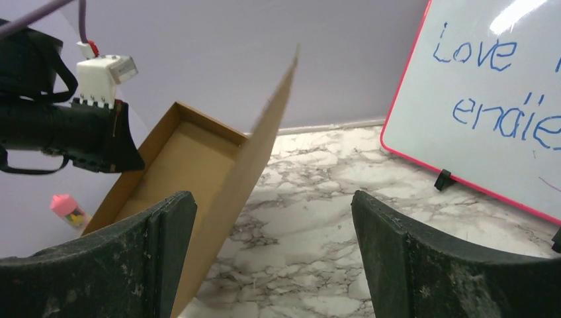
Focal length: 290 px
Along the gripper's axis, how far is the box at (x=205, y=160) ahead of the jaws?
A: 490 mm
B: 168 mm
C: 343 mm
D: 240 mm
D
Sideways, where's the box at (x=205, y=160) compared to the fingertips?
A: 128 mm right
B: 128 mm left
B
